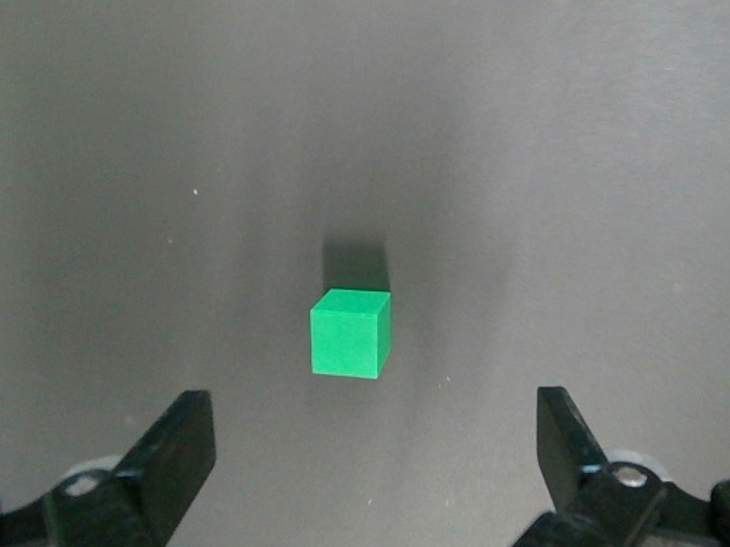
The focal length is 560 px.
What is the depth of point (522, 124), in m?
0.28
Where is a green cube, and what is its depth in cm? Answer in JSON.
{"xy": [352, 320], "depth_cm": 27.8}
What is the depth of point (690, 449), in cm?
29.4
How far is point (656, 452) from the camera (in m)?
0.30
